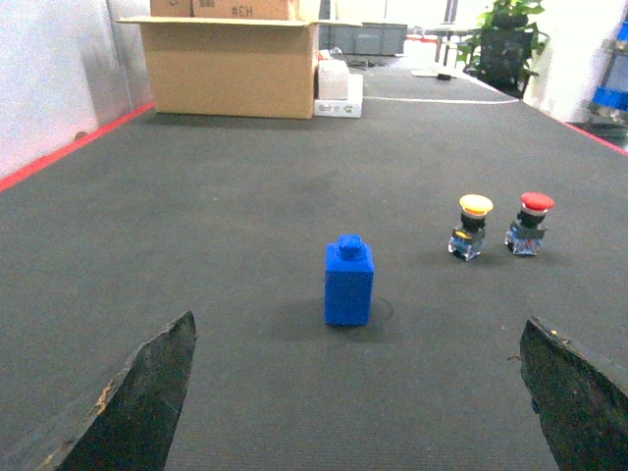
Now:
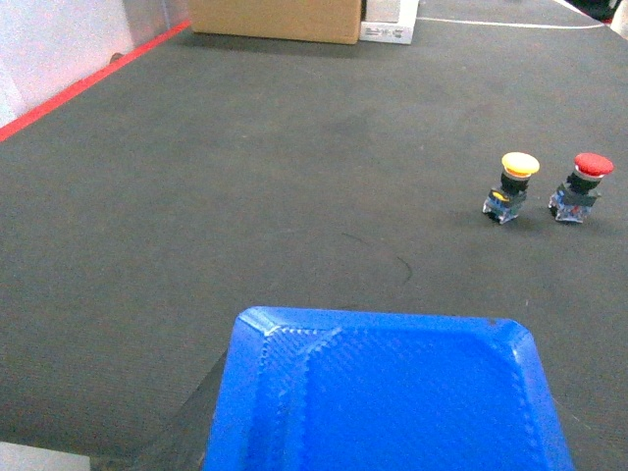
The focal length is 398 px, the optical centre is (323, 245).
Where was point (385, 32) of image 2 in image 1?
[336, 108]
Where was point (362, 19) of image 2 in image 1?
[315, 97]
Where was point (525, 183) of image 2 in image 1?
[482, 220]
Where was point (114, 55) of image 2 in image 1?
[78, 133]
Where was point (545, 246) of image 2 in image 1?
[509, 277]
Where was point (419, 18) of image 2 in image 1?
[364, 97]
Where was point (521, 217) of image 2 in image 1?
[483, 253]
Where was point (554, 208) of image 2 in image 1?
[511, 244]
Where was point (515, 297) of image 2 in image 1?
[492, 323]
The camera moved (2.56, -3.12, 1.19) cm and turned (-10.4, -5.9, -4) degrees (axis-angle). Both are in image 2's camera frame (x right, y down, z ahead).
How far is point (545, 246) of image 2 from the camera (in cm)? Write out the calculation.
Match in image 1: (509, 277)
Lens distortion: small
Without the rotation = (509, 277) rotated by (10.4, 5.9, 4) degrees = (561, 219)
Parallax in y = 219 - 246 = -27 px
Pixels from centre = 219 - 245 = -26 px
Depth = (focal length * move down - pixels from centre * move ahead) / parallax = (398 * (-3.12) - (-26) * 1.19) / (-27) = (-1241.76 - (-30.94)) / (-27) = -1210.82 / (-27) = 44.8 cm
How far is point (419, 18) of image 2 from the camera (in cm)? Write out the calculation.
Match in image 1: (364, 97)
Lens distortion: small
Without the rotation = (364, 97) rotated by (10.4, 5.9, 4) degrees = (426, 9)
Parallax in y = 9 - 18 = -9 px, too small to triangulate
Depth: about 129.2 cm
